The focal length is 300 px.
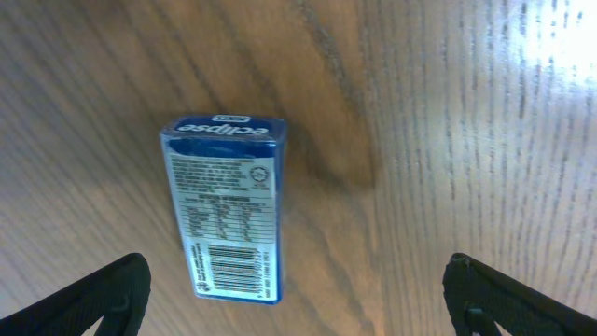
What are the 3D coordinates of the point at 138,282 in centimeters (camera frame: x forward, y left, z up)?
(8.8, 4.6, -3.4)

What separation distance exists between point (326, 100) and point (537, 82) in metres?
0.069

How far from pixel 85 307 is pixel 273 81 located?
82mm

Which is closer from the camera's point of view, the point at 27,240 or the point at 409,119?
the point at 409,119

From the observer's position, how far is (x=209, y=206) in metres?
0.107

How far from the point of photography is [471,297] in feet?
0.274

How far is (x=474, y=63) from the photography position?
3.83 inches

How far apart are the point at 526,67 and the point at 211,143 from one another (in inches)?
4.09

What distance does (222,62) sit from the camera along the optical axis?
0.340 feet

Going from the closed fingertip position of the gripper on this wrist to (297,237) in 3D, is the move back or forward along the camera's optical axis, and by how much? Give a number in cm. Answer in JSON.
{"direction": "forward", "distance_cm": 4.4}

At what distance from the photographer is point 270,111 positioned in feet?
0.364

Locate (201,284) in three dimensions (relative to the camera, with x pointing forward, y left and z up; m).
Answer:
(0.127, 0.039, -0.049)

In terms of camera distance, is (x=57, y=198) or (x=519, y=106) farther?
(x=57, y=198)

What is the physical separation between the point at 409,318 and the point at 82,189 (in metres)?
0.174

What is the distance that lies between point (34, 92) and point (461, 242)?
0.605ft

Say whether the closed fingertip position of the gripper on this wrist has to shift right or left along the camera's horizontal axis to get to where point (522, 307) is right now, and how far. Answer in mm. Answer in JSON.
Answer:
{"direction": "right", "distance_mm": 50}

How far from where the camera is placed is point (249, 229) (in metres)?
0.110

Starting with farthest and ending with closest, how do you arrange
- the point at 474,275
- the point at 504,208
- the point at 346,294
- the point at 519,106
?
the point at 346,294
the point at 504,208
the point at 519,106
the point at 474,275

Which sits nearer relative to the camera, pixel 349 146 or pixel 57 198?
pixel 349 146

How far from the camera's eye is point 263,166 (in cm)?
9.8

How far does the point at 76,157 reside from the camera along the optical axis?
0.128 meters

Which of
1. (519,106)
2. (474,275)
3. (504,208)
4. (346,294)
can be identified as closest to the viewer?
(474,275)

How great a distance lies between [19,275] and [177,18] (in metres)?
0.177

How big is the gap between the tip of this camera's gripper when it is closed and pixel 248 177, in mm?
35

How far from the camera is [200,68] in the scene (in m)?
0.105

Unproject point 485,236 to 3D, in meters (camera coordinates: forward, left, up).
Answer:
(0.130, -0.082, -0.030)

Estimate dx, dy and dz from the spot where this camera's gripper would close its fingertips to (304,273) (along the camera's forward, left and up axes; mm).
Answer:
(56, -5, -18)
